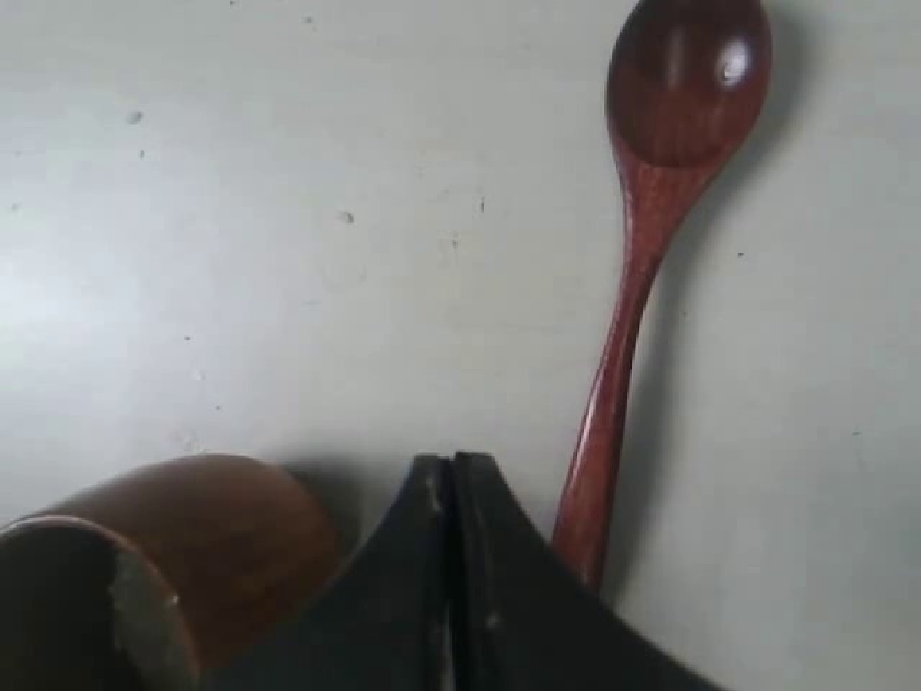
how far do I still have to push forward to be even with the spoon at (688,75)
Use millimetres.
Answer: 89
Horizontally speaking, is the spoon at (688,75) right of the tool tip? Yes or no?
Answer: Yes.
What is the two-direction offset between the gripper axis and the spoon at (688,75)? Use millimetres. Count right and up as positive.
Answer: [60, 66]
